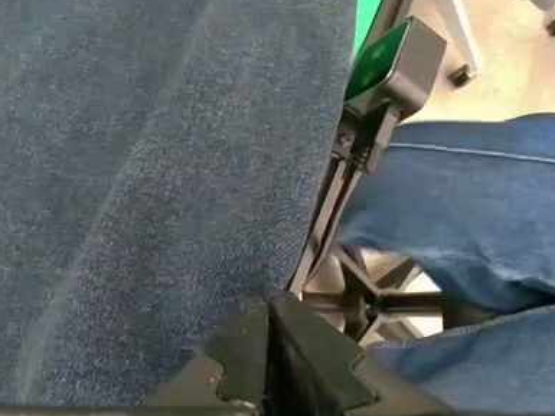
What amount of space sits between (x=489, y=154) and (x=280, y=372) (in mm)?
416

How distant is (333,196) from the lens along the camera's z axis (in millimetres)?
253

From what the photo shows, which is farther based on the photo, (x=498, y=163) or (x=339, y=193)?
(x=498, y=163)

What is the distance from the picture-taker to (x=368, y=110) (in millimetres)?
256

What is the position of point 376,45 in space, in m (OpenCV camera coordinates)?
(0.052, -0.088, 0.267)

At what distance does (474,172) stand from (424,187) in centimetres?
4.4

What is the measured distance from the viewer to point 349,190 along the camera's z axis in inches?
10.17

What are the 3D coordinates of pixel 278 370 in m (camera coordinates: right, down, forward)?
(0.000, 0.030, 0.085)

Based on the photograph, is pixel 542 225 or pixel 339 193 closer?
pixel 339 193

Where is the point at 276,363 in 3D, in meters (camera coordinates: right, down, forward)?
(0.000, 0.029, 0.086)

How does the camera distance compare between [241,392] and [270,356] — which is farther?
[270,356]

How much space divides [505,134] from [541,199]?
0.067 meters

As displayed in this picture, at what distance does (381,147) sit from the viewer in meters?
0.253

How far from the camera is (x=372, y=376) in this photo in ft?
0.219

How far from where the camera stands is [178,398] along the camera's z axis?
5.7cm

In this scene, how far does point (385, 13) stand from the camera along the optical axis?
0.328m

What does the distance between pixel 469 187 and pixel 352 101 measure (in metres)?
0.230

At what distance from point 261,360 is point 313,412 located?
10 millimetres

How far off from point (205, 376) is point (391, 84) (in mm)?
209

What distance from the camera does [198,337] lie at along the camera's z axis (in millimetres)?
113

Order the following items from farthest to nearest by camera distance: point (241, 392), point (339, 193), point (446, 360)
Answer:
point (446, 360)
point (339, 193)
point (241, 392)

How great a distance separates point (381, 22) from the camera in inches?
12.79

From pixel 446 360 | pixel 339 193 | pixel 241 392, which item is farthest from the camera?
pixel 446 360
